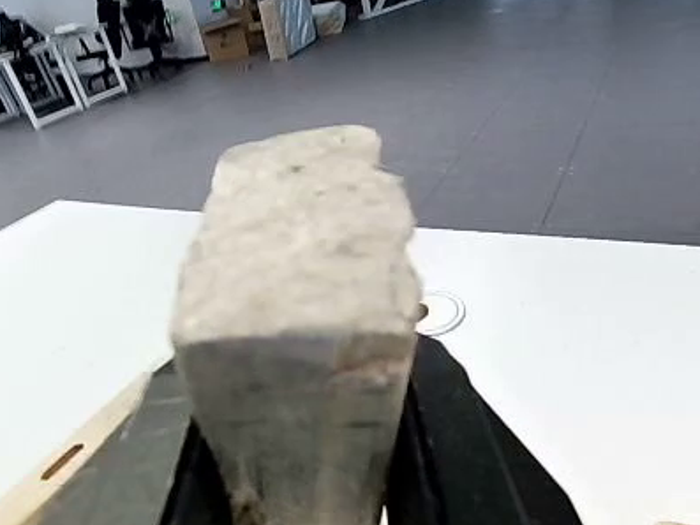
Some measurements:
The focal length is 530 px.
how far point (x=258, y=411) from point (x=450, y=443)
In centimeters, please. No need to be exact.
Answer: 2 cm.
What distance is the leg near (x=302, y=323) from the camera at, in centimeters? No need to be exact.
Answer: 6 cm.
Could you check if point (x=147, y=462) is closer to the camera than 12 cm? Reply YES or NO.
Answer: YES.
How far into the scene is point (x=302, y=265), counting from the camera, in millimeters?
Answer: 61 mm.
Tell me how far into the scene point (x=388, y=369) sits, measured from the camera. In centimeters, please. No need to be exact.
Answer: 6 cm.
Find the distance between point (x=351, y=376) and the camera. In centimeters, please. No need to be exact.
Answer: 6 cm.
